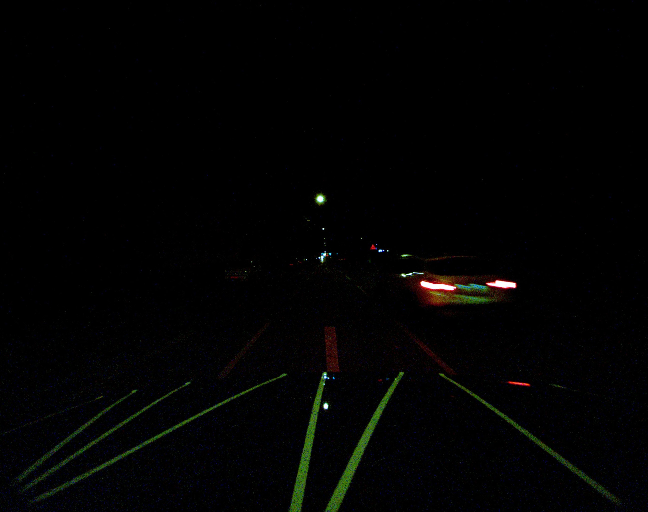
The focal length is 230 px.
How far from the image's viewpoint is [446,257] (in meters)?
12.6

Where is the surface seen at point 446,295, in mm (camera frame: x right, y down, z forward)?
(1892, 576, 3561)

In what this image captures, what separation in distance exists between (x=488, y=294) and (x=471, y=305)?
280 mm

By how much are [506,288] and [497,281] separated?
1.17ft

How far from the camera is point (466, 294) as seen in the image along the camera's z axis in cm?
329

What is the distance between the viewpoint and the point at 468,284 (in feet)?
11.0

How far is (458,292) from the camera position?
3.37 meters

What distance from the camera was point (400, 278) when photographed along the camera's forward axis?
5.77 metres

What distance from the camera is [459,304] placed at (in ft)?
11.0

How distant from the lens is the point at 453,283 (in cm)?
354

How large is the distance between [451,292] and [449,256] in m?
10.2

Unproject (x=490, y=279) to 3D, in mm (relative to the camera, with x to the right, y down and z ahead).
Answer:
(2636, 332, 3628)

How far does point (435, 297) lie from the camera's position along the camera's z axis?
12.5ft

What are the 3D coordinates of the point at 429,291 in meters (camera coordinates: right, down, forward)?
(1.86, 0.58, 4.05)

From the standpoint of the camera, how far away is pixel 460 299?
133 inches
